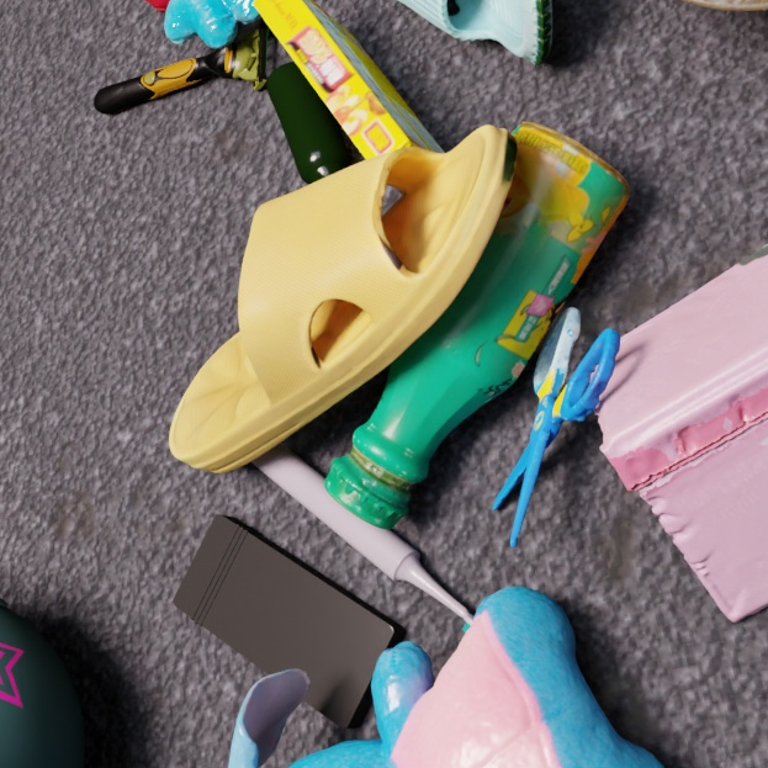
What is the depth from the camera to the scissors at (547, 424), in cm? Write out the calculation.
Edge pixels: (608, 329), (513, 546)
Physical span across the line of sight ≈ 11.4 cm
Span in pixels = √((608 - 513)² + (546 - 329)²) = 237 px
Focal length ≈ 1130 px
Distance from the camera = focal length · physical span / span in pixels = 1130 · 11.4 / 237 = 54.4 cm
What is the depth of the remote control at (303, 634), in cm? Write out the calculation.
Edge pixels: (192, 559), (370, 678)
Physical span across the line of sight ≈ 11.4 cm
Span in pixels = √((370 - 192)² + (678 - 559)²) = 214 px
Distance from the camera = focal length · physical span / span in pixels = 1130 · 11.4 / 214 = 60.2 cm
